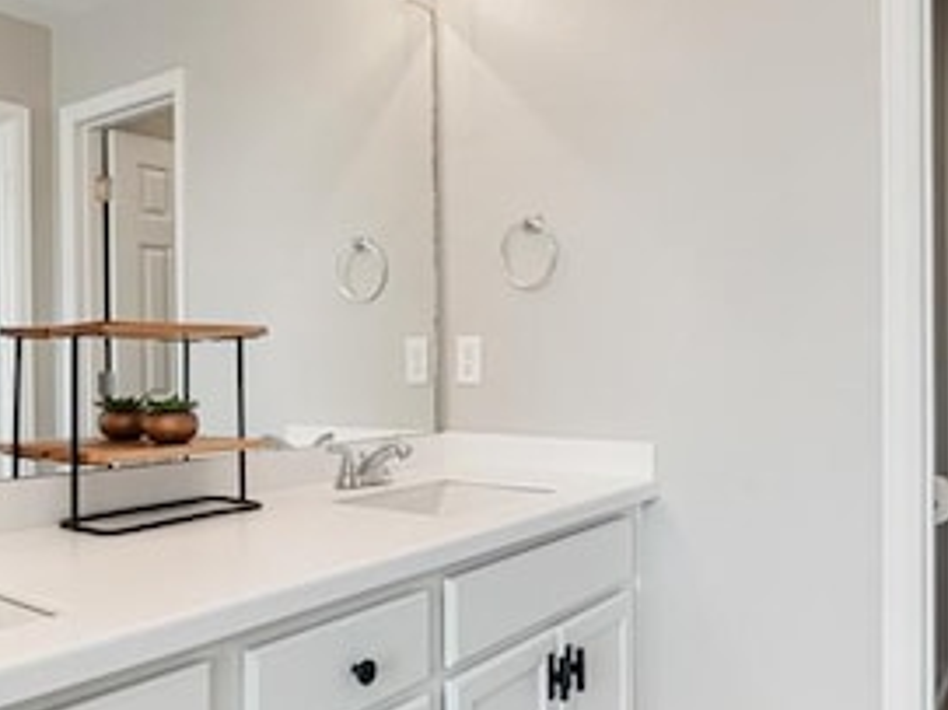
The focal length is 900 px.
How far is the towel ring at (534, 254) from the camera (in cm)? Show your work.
Edges: (529, 215), (529, 293)
Actual size ≈ 18.1 cm
Size in pixels = 293 − 215 = 78 px
Depth = focal length × actual size ÷ size in pixels = 900 × 18.1 ÷ 78 = 208.8 cm
